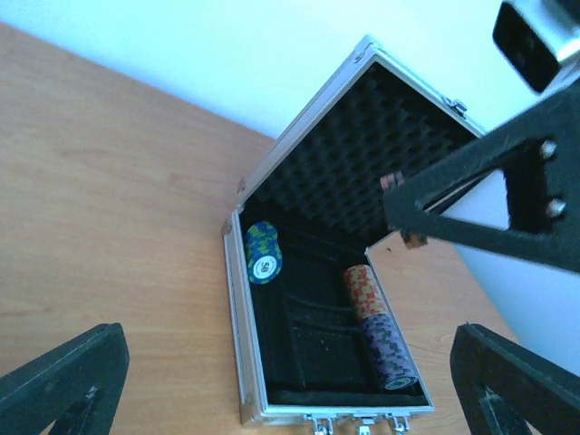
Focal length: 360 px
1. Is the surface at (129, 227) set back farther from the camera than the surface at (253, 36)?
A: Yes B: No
B: No
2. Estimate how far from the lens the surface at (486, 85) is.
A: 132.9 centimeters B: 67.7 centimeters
B: 67.7 centimeters
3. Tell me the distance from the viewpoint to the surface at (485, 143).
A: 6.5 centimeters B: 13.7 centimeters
B: 13.7 centimeters
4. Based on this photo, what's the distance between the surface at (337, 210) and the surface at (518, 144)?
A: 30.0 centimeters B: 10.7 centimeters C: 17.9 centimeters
A: 30.0 centimeters
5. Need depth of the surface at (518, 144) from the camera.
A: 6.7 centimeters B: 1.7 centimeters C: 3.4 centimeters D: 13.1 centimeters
D: 13.1 centimeters
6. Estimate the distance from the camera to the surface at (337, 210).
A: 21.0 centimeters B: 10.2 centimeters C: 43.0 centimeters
C: 43.0 centimeters
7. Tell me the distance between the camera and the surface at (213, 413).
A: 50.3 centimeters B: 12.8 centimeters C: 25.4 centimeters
C: 25.4 centimeters
